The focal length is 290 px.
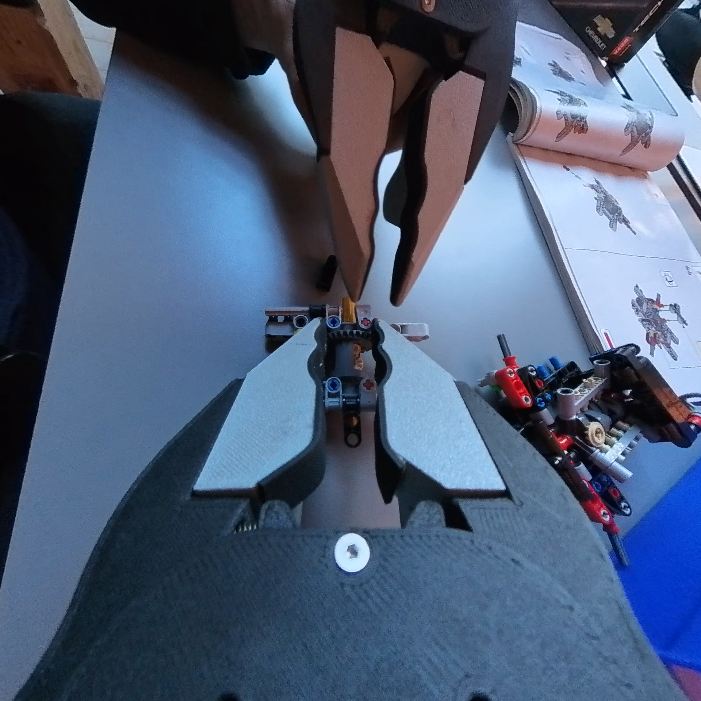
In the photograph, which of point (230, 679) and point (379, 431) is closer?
point (230, 679)

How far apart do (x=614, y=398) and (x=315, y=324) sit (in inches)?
6.96

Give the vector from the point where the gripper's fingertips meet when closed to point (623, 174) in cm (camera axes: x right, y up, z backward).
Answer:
(29.4, 17.6, -16.4)

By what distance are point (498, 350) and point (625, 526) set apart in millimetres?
126

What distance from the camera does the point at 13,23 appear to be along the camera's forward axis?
0.658m

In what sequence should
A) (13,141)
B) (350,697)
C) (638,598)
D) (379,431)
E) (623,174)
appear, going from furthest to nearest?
(623,174) → (13,141) → (638,598) → (379,431) → (350,697)

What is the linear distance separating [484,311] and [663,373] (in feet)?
0.503

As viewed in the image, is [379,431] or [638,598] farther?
[638,598]

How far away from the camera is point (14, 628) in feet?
0.333

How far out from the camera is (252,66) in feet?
0.698

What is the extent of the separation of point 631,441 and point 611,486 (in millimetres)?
27

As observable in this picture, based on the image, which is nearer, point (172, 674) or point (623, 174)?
point (172, 674)

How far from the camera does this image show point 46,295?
211 mm

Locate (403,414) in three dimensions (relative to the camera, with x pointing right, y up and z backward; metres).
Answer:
(0.015, -0.018, -0.083)

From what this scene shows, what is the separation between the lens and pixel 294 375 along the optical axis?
97mm

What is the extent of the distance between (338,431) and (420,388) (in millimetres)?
73

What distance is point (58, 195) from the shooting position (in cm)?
25.3

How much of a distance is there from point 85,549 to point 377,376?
0.131 meters

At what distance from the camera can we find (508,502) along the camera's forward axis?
0.062 m

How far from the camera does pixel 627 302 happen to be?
0.800 ft

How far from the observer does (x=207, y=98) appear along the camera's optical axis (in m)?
0.210

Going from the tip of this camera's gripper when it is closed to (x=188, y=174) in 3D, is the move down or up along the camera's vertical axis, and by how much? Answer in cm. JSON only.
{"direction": "up", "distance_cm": 9.6}

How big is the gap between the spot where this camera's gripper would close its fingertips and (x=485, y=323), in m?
0.108

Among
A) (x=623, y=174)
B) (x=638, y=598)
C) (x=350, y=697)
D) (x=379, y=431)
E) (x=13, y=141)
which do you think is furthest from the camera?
(x=623, y=174)

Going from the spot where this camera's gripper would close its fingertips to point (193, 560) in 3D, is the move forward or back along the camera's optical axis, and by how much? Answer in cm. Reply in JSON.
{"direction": "back", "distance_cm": 10.4}

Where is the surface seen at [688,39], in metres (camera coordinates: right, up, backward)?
(1.834, 1.689, -1.598)

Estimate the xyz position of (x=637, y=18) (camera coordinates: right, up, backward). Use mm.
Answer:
(378, 437, -387)
